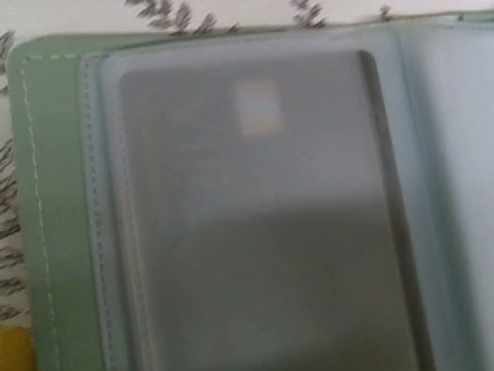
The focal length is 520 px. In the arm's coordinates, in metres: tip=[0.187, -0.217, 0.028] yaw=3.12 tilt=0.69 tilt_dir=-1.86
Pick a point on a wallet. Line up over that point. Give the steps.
Wallet: at (298, 235)
Where the gripper would land: (283, 340)
Error right in the picture: about 0.003 m
Error up in the picture: about 0.020 m
Picture right, in the arm's axes = (cos(yaw), sin(yaw)) = (cos(3.12), sin(3.12)) = (-1.000, 0.022)
Picture up, in the arm's axes = (-sin(yaw), cos(yaw)) = (-0.022, -1.000)
Move = error right * picture right + error up * picture up = 0.003 * (-1.000, 0.022) + 0.020 * (-0.022, -1.000) = (-0.003, -0.020) m
Target = tip + move = (0.187, -0.217) + (-0.003, -0.020) = (0.184, -0.237) m
Length of the move = sqrt((-0.003)^2 + (-0.020)^2) = 0.02022 m
Lined up to begin with (within 0.02 m)? 0.02022 >= 0.02, so no
